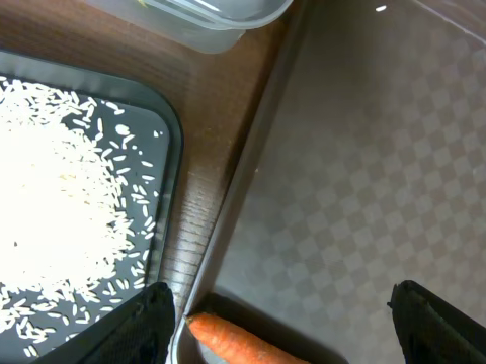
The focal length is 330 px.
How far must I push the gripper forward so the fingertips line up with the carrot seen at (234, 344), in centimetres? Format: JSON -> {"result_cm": 5.6}
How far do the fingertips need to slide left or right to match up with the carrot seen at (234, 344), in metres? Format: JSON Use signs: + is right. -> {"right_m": -0.026}
